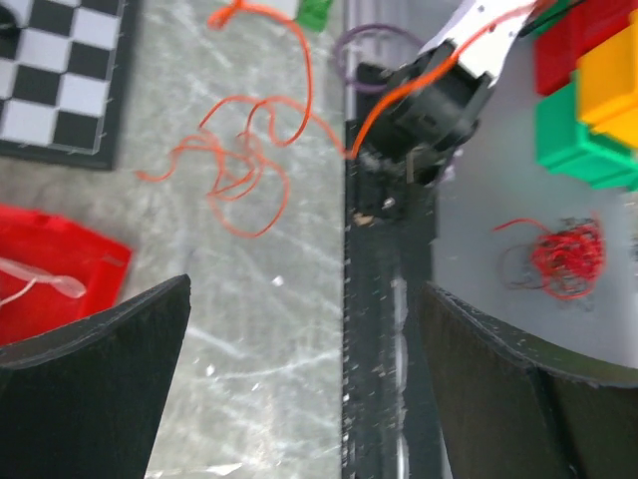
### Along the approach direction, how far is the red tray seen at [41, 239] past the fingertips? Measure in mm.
116

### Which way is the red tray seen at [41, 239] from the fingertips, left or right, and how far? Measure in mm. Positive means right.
-219

